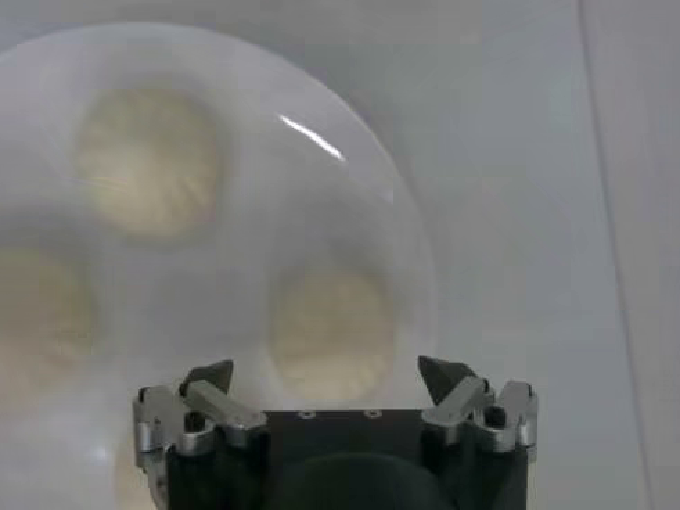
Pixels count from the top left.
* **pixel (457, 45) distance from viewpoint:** 0.36 m
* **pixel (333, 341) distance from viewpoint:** 0.30 m
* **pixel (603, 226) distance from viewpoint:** 0.40 m
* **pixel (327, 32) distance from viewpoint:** 0.32 m
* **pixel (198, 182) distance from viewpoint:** 0.27 m
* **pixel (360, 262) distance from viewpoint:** 0.31 m
